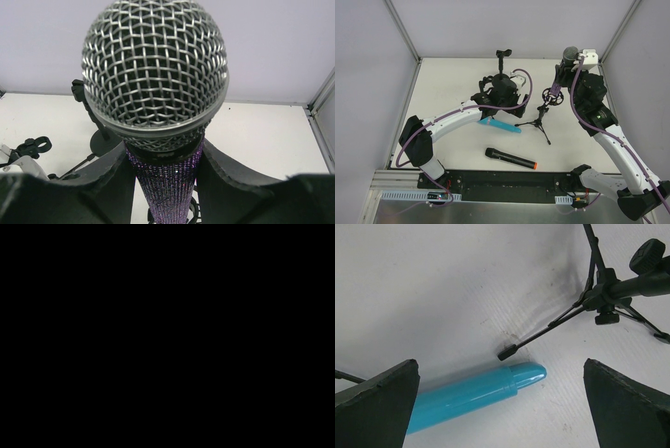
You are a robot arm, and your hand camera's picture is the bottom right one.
left shift needed to align gripper with the turquoise microphone at pixel (x=474, y=391)? Yes or no?
=> yes
If the hand keeps moving straight where it points, how far until the fingertips are level with the turquoise microphone at pixel (x=474, y=391) in cm?
=> 5.0 cm
